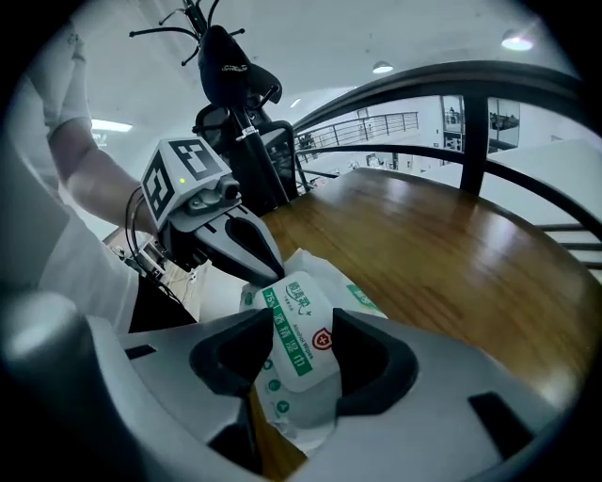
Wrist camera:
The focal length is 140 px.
| shallower of the point at (282, 241) and the point at (299, 259) | The point at (299, 259) |
| the lid depth | 99 mm |
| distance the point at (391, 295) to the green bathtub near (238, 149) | Not in frame |
| the point at (349, 250) depth estimate | 213 mm |
